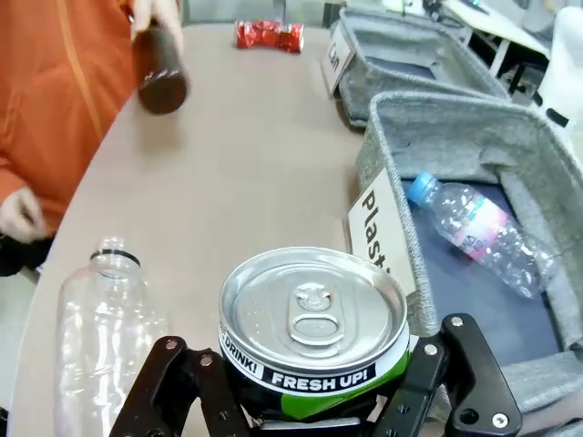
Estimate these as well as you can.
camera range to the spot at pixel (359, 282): 4.4 in
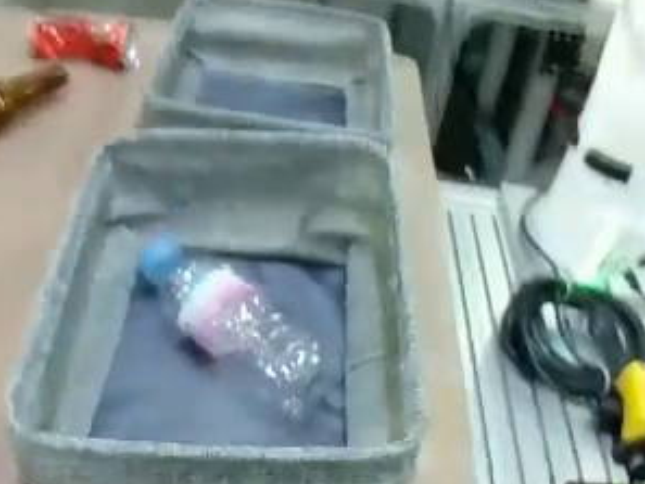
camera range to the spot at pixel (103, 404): 19.1 in
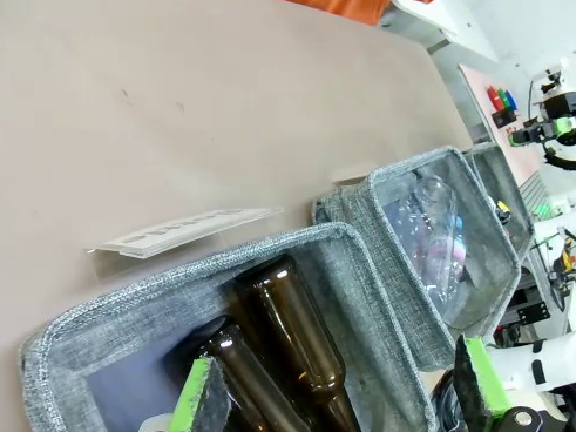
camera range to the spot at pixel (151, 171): 13.5 in
